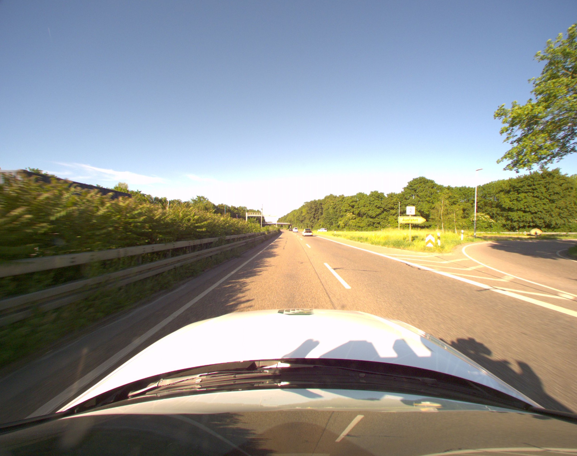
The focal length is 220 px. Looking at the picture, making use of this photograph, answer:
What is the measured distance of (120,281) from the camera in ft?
14.2

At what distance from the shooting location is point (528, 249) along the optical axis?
718 inches

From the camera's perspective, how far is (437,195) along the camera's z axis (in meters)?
60.6

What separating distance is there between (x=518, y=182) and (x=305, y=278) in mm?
73408

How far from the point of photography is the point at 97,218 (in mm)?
4454

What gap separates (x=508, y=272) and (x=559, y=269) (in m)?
3.54

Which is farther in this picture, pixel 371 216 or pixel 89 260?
pixel 371 216

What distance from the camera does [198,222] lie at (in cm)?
929

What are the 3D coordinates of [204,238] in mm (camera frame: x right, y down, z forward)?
(-3510, 466, 8561)

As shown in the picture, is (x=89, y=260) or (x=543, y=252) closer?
(x=89, y=260)

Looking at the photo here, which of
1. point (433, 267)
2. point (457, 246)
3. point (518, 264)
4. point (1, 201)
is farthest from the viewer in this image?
point (457, 246)

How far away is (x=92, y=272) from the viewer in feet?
12.1

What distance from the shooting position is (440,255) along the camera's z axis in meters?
11.5

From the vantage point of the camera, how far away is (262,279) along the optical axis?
21.7 feet

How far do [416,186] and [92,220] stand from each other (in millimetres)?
74008

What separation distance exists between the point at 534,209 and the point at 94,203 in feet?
246

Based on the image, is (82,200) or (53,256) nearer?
(53,256)

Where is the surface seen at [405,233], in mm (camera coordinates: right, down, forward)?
(11909, 747, 22860)

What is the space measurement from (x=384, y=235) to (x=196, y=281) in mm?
21965

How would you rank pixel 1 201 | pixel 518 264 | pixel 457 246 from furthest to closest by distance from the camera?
pixel 457 246 > pixel 518 264 > pixel 1 201

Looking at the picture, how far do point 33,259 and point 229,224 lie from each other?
33.1 ft

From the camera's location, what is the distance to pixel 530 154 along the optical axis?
14181mm

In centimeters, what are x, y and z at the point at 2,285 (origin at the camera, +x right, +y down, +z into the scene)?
(-338, 67, 252)
